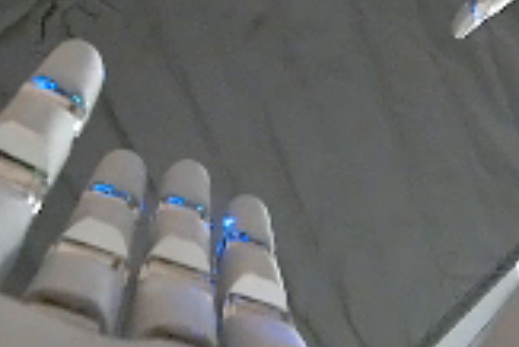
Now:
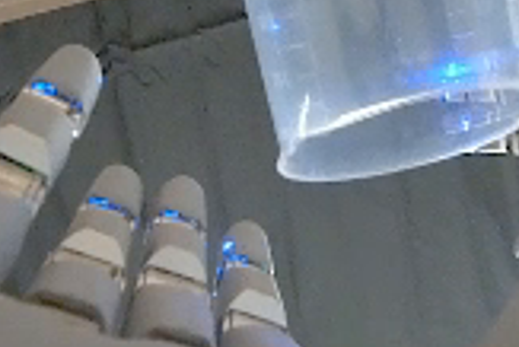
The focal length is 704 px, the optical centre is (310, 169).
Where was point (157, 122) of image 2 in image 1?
[117, 54]
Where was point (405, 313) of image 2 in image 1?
[401, 177]
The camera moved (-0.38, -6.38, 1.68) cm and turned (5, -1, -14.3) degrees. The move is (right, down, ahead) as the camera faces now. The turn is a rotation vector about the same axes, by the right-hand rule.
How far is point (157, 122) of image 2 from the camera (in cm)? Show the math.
Same point in image 1: (117, 54)
Lens distortion: small, but non-square pixels can throw off triangulation
Depth ≈ 91.1 cm
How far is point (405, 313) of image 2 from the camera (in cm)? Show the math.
Same point in image 1: (401, 177)
Lens distortion: small, but non-square pixels can throw off triangulation
Depth ≈ 116.0 cm
